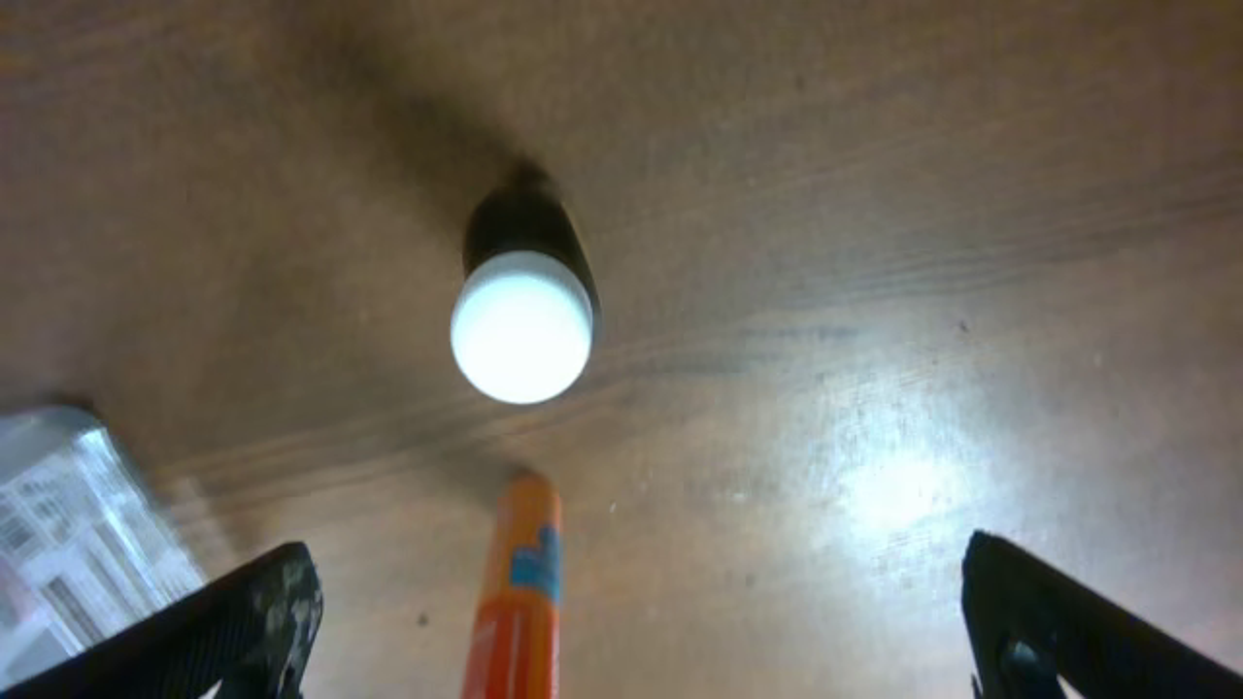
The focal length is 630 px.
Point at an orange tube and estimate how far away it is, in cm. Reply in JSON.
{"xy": [511, 666], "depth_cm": 17.5}
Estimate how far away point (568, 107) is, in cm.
22.2
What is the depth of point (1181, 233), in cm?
25.3
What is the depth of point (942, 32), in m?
0.222
